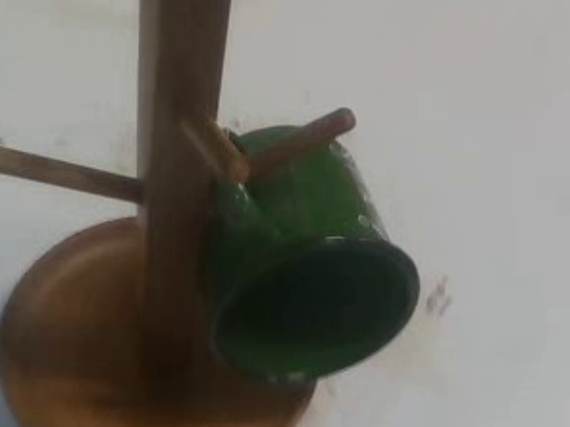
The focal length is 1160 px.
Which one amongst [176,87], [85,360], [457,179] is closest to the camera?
[176,87]

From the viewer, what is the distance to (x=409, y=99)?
0.682 meters

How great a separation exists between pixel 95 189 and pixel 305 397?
16.8cm

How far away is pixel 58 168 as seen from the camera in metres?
0.419

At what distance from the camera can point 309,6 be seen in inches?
28.15

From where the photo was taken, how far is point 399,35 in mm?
711

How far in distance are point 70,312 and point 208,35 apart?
228mm

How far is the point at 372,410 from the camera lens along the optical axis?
1.833 ft

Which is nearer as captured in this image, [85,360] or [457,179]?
[85,360]

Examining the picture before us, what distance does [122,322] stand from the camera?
0.553 metres

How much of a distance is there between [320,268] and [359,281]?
0.019 m

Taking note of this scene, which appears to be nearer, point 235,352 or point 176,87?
point 176,87

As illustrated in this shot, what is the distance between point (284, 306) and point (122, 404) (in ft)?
0.299

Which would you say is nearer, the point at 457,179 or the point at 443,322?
the point at 443,322

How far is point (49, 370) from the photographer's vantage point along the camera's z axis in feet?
1.744

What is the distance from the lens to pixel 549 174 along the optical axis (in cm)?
66.3

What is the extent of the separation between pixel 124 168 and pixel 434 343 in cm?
18.9

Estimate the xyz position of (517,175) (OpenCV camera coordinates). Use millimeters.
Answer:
(131, -21, 659)

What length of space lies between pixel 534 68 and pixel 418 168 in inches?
4.47

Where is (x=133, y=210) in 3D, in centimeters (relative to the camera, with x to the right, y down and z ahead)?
(-7.9, -0.1, 61.2)

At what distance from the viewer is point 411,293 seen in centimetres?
47.4

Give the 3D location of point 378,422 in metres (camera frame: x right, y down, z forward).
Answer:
(0.045, 0.101, 0.555)

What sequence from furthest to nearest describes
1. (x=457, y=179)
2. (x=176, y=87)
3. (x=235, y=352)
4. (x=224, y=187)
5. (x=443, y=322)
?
(x=457, y=179)
(x=443, y=322)
(x=235, y=352)
(x=224, y=187)
(x=176, y=87)
